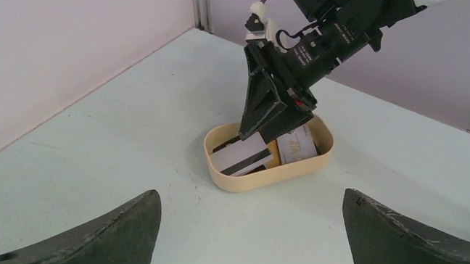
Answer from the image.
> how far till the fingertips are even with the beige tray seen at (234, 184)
~6.4 inches
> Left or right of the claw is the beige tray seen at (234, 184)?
left
